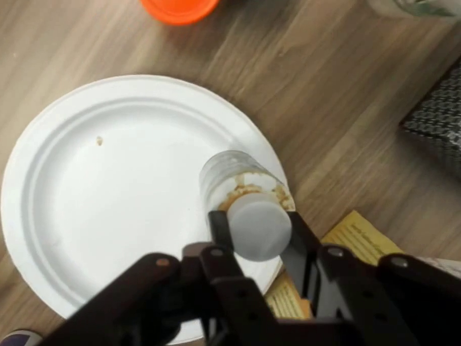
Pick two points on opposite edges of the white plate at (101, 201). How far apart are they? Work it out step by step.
Real span: about 20.2 cm
Edges: (7, 246), (235, 108)
Apparent span = sqrt((235 - 7)^2 + (246 - 108)^2) = 267 px
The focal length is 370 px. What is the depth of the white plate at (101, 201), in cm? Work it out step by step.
Depth = focal length * real span / apparent span = 370 * 20.2 / 267 = 28.0 cm
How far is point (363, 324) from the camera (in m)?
0.086
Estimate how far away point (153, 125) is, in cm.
27.9
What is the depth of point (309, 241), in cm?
13.9
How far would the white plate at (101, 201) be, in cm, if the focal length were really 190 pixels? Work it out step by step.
Depth = focal length * real span / apparent span = 190 * 20.2 / 267 = 14.4 cm
